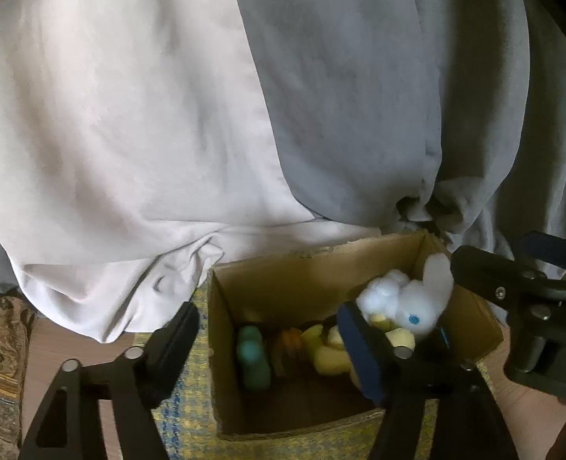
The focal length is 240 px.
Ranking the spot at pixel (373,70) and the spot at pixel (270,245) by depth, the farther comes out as the spot at pixel (270,245).
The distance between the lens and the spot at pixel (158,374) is 6.1 centimetres.
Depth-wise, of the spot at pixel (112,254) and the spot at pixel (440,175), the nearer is the spot at pixel (112,254).
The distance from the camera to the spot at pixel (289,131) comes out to 28.1 centimetres.
